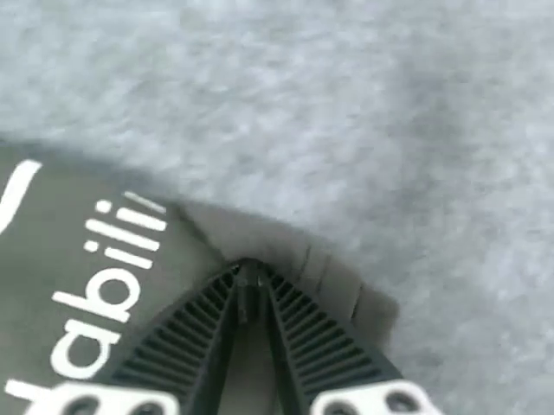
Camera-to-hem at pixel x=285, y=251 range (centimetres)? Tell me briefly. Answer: It's 11.6 centimetres away.
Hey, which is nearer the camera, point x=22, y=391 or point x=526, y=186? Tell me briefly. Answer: It's point x=22, y=391.
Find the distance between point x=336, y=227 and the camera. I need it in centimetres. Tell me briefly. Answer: Roughly 12.2 centimetres.
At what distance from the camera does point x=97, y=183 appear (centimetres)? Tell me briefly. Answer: Close to 10.4 centimetres.
